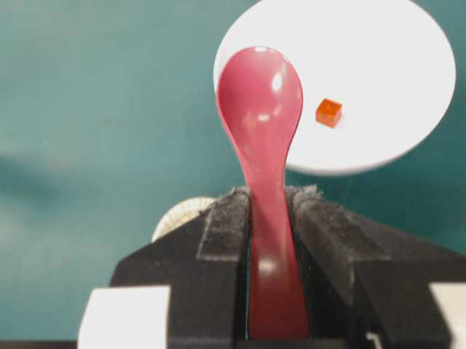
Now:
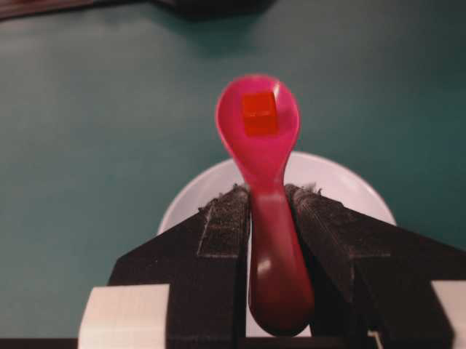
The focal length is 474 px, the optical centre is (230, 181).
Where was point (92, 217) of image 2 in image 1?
[149, 52]
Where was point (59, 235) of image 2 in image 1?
[117, 66]
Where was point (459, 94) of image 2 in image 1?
out of view
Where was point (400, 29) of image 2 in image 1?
out of view
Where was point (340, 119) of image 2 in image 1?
out of view
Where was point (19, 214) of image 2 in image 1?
[79, 46]
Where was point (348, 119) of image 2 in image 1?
out of view
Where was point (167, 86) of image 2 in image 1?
out of view
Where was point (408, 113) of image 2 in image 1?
out of view
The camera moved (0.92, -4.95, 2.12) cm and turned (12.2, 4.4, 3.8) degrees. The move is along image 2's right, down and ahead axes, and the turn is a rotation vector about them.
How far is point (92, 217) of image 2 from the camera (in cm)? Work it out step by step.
Same point in image 1: (149, 52)
Lens distortion: small
Without the rotation = (149, 52) rotated by (-12.2, -4.4, -3.8) degrees = (109, 161)
Disparity in y = 161 − 217 = -56 px
Pixels from centre = 161 − 181 = -20 px
Depth = (focal length × move down − pixels from centre × move ahead) ÷ disparity = (474 × (-4.95) − (-20) × 2.12) ÷ (-56) = (-2346.3 − (-42.4)) ÷ (-56) = -2303.9 ÷ (-56) = 41.1 cm
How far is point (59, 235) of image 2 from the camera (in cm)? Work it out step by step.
Same point in image 1: (117, 66)
Lens distortion: small
Without the rotation = (117, 66) rotated by (-12.2, -4.4, -3.8) degrees = (77, 177)
Disparity in y = 177 − 235 = -58 px
Pixels from centre = 177 − 181 = -4 px
Depth = (focal length × move down − pixels from centre × move ahead) ÷ disparity = (474 × (-4.95) − (-4) × 2.12) ÷ (-58) = (-2346.3 − (-8.48)) ÷ (-58) = -2337.82 ÷ (-58) = 40.3 cm
